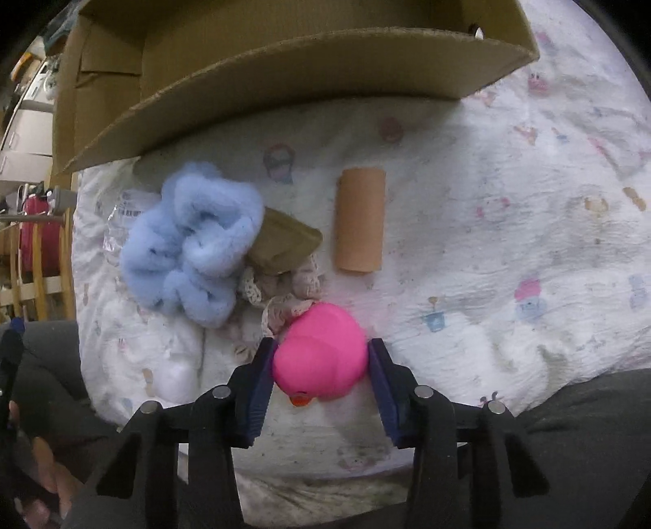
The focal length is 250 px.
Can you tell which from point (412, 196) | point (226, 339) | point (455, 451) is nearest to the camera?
point (455, 451)

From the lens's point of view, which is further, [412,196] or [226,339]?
[226,339]

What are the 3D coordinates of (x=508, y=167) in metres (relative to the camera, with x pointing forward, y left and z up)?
(0.098, -0.101, 0.062)

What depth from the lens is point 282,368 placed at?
3.87 inches

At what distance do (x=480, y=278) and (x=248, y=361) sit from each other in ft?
0.459

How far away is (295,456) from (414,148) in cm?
19.0

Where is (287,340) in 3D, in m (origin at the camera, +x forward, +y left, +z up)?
(0.108, 0.016, -0.026)

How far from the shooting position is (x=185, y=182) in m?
0.093

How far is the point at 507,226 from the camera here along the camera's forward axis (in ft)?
0.338

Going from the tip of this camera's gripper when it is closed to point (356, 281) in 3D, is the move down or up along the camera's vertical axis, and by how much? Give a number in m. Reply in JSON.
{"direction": "up", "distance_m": 0.037}

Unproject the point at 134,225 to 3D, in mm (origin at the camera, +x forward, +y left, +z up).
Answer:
(108, 105, 32)

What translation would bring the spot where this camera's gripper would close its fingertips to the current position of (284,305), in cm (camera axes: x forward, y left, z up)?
(0.3, 2.2, 2.4)

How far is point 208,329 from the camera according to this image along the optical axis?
15.5 cm

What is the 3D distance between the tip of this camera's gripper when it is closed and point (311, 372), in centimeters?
3.3

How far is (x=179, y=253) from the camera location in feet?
0.388

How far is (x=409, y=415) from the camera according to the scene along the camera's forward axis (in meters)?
0.069

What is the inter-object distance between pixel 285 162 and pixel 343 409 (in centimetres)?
14.4

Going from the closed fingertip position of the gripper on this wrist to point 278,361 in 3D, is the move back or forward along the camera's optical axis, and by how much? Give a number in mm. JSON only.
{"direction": "back", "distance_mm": 29}

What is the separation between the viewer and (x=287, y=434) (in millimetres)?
126

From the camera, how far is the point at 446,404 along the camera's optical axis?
0.067 metres

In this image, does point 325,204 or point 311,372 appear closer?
point 311,372

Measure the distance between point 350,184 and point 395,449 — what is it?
141 mm

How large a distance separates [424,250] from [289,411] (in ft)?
0.379

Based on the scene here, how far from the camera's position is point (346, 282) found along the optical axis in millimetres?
133

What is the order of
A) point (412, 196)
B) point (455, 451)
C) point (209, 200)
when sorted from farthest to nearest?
1. point (412, 196)
2. point (209, 200)
3. point (455, 451)

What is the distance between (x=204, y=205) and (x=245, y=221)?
20mm
